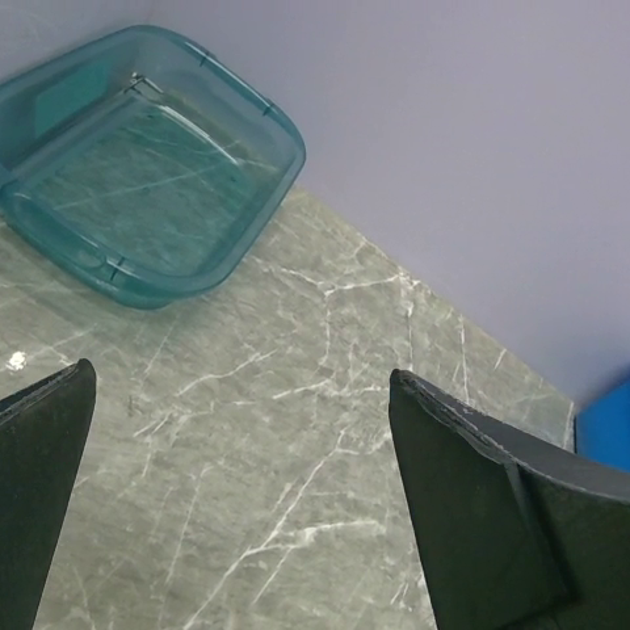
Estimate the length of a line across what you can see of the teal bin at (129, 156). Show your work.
Real size ~ 25.1 cm
Edges: (24, 74), (249, 249)
Size in pixels = sqrt((249 - 24)**2 + (249 - 74)**2) = 285 px
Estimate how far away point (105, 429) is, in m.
0.411
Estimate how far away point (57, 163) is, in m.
0.527
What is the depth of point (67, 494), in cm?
13.1
